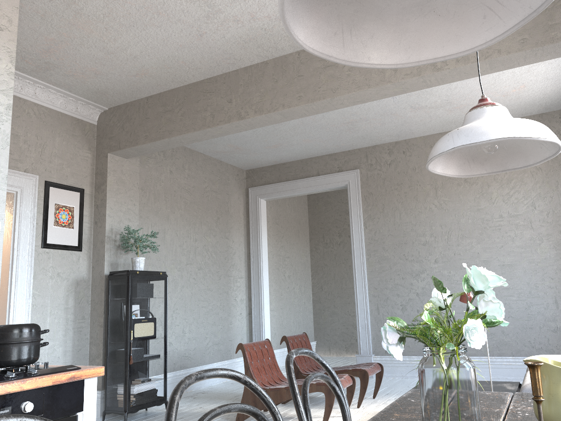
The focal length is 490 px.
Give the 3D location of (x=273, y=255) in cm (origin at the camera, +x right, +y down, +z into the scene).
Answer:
(-50, 81, 869)

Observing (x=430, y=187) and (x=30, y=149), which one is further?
(x=430, y=187)

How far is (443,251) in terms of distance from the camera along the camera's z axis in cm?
652

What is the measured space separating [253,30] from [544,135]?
323 centimetres

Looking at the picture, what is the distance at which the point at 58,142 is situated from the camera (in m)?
5.03

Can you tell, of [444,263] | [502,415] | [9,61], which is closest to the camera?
[502,415]

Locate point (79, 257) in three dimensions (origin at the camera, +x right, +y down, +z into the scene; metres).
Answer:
(-2.32, 0.49, 5.08)

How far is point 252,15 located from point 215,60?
793 mm

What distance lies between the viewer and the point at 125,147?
206 inches

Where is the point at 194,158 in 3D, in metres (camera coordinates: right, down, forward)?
(-1.54, -0.76, 7.02)

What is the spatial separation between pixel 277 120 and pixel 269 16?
1020 millimetres

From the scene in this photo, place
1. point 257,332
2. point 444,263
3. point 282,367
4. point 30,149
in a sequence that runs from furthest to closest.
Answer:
point 282,367, point 257,332, point 444,263, point 30,149

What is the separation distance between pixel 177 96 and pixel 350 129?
2.43m

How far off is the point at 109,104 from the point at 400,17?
5.15 m

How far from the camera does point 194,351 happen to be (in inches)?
255

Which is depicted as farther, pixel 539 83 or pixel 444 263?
pixel 444 263

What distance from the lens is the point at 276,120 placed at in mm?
4623

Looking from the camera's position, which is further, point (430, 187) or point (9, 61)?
point (430, 187)

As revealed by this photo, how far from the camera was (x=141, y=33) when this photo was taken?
400 centimetres

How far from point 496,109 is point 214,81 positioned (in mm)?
3804

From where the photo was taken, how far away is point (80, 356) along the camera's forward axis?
4.94 meters

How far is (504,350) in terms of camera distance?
6.02m

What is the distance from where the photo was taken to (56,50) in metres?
4.19
